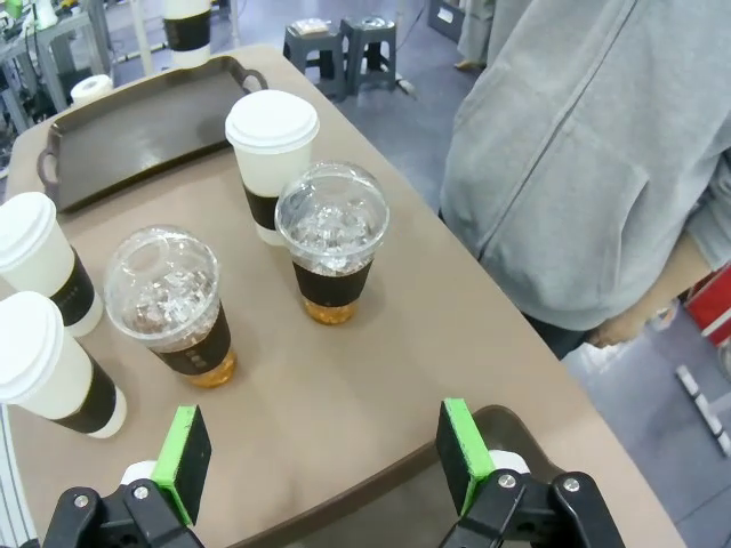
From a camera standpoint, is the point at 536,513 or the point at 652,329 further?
the point at 652,329

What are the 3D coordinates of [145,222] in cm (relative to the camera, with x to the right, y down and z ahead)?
(-29.4, -8.5, 49.1)

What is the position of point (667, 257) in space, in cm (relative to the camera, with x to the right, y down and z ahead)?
(40.3, -3.8, 44.9)

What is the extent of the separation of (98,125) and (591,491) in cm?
82.0

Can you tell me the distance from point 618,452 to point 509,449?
0.14 meters

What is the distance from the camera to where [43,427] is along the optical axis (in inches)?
12.97

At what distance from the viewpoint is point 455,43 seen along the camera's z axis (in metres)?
2.93

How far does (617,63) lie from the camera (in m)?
0.31

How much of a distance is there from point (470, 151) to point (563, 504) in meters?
0.51

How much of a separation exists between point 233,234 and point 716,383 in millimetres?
2181

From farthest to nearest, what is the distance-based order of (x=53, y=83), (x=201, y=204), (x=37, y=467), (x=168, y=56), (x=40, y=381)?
(x=168, y=56), (x=53, y=83), (x=201, y=204), (x=37, y=467), (x=40, y=381)

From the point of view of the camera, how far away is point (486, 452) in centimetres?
9.6

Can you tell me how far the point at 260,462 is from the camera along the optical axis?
35.0 cm

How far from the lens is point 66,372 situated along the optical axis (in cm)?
24.5

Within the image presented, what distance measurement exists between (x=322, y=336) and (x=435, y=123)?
206.7cm

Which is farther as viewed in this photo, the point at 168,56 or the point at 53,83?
the point at 168,56

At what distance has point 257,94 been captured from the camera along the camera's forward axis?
14.75 inches

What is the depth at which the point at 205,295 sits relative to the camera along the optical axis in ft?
0.88

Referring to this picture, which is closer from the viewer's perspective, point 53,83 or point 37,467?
point 37,467

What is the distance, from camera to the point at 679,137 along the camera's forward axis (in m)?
0.29

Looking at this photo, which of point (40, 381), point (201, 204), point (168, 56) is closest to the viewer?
point (40, 381)

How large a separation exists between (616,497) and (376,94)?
95.21 inches

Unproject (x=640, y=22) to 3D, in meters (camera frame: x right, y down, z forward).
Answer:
(0.254, -0.245, 0.265)
